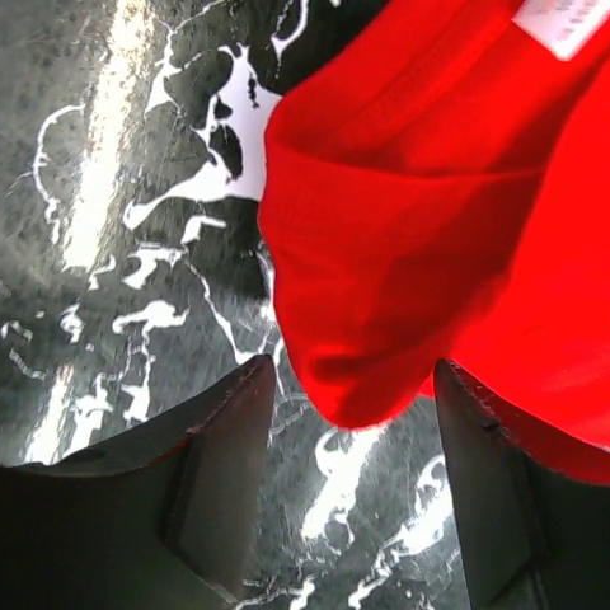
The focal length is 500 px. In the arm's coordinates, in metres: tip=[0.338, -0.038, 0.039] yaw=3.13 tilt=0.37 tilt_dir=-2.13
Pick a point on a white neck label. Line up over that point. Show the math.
White neck label: at (563, 24)
Going straight down, the gripper lands at: (349, 358)
Gap right in the image: about 0.048 m
Gap up in the image: about 0.092 m
Image right, in the arm's axes = (cos(yaw), sin(yaw)) = (cos(3.13), sin(3.13)) = (-1.000, 0.012)
Image up, in the arm's axes = (-sin(yaw), cos(yaw)) = (-0.012, -1.000)
Move = gap right * image right + gap up * image up = 0.048 * (-1.000, 0.012) + 0.092 * (-0.012, -1.000) = (-0.049, -0.091) m
New position = tip + move = (0.338, -0.038) + (-0.049, -0.091) = (0.289, -0.129) m
Length of the move = sqrt((-0.049)^2 + (-0.091)^2) = 0.103 m
Lined up to begin with (within 0.02 m)? 0.103 >= 0.02, so no
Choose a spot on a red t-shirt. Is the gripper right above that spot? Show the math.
Red t-shirt: at (483, 202)
Going straight down, the gripper lands at: (349, 358)
Gap right in the image: about 0.040 m
Gap up in the image: about 0.046 m
Image right, in the arm's axes = (cos(yaw), sin(yaw)) = (cos(3.13), sin(3.13)) = (-1.000, 0.012)
Image up, in the arm's axes = (-sin(yaw), cos(yaw)) = (-0.012, -1.000)
Move = gap right * image right + gap up * image up = 0.040 * (-1.000, 0.012) + 0.046 * (-0.012, -1.000) = (-0.041, -0.046) m
New position = tip + move = (0.338, -0.038) + (-0.041, -0.046) = (0.297, -0.084) m
Length of the move = sqrt((-0.041)^2 + (-0.046)^2) = 0.062 m
Lined up (within 0.02 m)? 0.062 >= 0.02, so no
